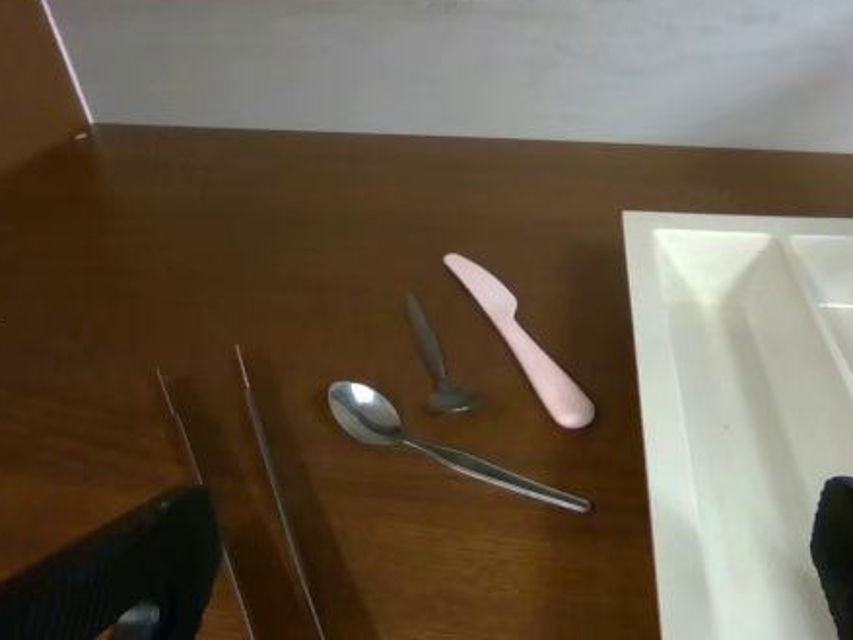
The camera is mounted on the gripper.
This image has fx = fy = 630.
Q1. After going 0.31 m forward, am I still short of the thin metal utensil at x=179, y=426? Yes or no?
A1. no

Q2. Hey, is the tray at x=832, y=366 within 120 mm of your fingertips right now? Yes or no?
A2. no

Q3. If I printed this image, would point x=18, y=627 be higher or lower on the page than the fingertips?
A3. In the image, point x=18, y=627 appears lower than the fingertips.

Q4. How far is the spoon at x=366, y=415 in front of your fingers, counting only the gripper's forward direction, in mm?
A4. 195 mm forward.

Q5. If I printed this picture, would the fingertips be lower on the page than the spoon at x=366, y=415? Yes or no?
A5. Yes.

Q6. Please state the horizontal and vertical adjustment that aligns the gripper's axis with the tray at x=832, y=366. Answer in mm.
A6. The in-plane displacement from the gripper axis to the tray at x=832, y=366 amounts to 145 mm right and 87 mm down.

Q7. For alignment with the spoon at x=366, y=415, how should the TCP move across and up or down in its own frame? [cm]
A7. The alignment correction needed for the spoon at x=366, y=415 in the gripper's frame is 8.0 cm left and 12.9 cm down.

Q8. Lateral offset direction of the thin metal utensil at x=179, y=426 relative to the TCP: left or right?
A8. I'd say left.

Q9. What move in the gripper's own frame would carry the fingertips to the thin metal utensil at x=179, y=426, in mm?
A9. Move the gripper 176 mm left, 133 mm down and 189 mm forward.

